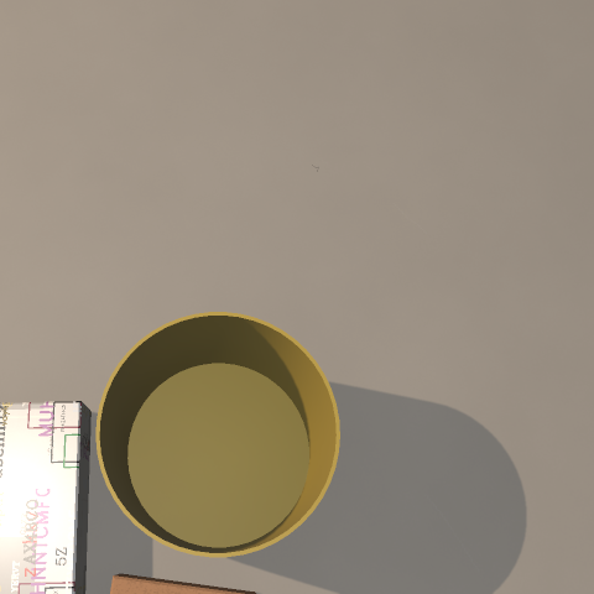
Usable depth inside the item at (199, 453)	6.0cm
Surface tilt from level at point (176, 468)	0 deg
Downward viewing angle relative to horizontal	71 deg
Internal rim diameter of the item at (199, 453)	7.0cm
